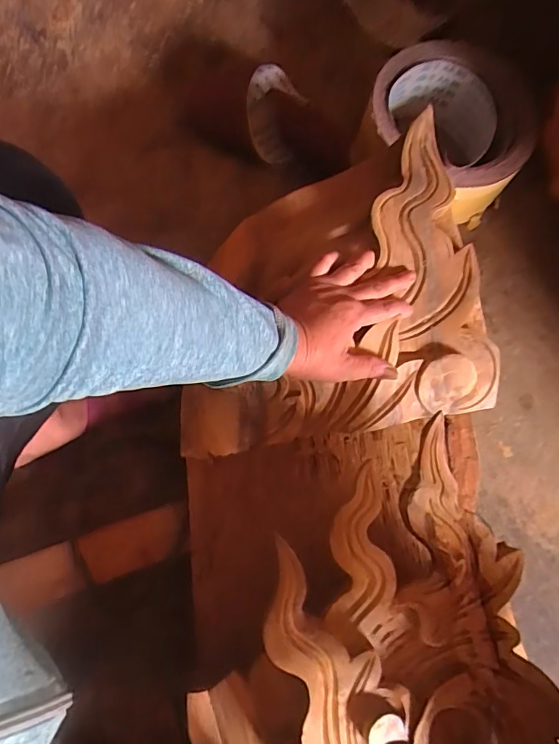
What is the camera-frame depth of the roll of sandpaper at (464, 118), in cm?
68.7
